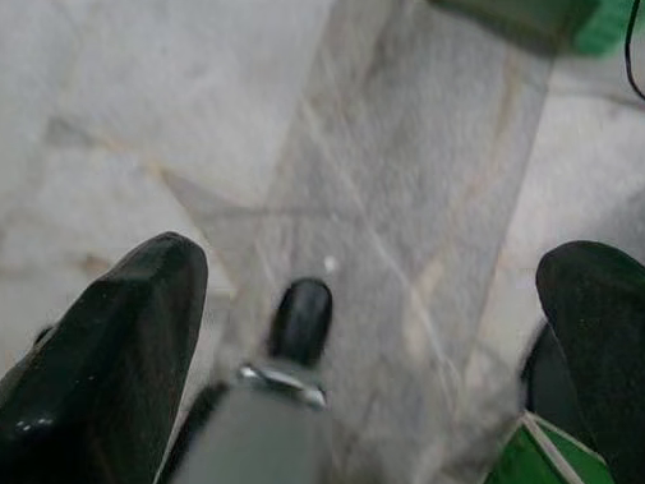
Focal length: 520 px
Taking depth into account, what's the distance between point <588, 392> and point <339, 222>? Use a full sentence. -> Between point <588, 392> and point <339, 222>, the distance is 600 millimetres.
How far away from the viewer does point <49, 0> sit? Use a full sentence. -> Along the camera's viewing axis, point <49, 0> is 710 millimetres out.
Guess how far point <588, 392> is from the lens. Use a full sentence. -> The z-distance from the camera to point <588, 392> is 87 millimetres.
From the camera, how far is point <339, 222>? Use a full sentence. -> In camera coordinates, point <339, 222> has a depth of 684 millimetres.
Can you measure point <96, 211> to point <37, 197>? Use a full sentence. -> As the crow flies, point <96, 211> to point <37, 197> is 82 millimetres.
